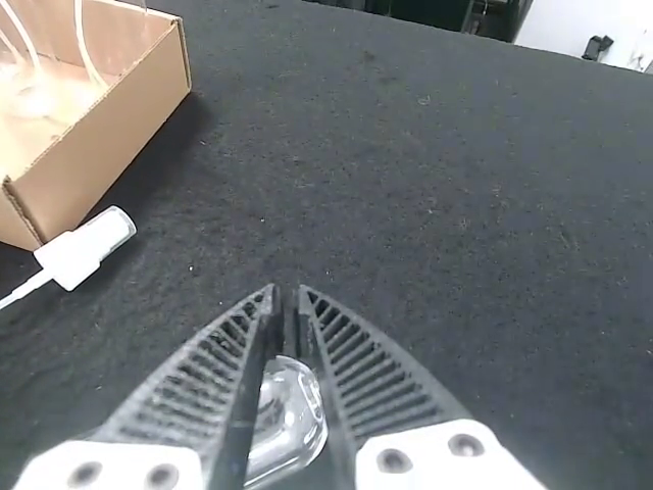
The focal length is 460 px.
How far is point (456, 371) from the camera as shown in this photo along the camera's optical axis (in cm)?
20.2

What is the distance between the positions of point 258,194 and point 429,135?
0.118m

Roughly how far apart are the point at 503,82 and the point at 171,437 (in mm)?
332

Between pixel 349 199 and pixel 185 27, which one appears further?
pixel 185 27

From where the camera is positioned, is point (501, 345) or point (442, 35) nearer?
point (501, 345)

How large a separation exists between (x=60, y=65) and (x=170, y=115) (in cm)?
9.2

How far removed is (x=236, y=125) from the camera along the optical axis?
0.287m

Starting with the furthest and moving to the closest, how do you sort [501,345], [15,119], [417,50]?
[417,50] > [15,119] > [501,345]

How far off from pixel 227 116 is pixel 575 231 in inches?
8.56

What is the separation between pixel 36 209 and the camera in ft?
0.667

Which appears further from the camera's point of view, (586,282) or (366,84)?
(366,84)

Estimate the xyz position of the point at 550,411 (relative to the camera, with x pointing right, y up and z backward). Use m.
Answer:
(0.091, -0.070, -0.195)

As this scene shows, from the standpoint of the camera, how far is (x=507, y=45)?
367 millimetres

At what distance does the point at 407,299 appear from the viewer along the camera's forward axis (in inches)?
8.74

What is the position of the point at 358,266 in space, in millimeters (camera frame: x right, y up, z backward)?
(12, -11, -231)

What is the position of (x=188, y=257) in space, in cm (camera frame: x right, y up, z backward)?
(-7.2, -0.6, -22.7)

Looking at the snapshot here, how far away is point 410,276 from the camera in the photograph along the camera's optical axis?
230 millimetres

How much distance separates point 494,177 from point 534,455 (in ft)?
0.513

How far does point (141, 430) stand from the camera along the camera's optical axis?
84 millimetres

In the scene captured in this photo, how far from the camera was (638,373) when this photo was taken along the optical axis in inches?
8.21

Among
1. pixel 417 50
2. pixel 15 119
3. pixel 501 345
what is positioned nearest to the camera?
pixel 501 345

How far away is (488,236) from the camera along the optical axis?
0.249 metres

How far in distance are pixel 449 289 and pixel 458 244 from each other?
2.9cm
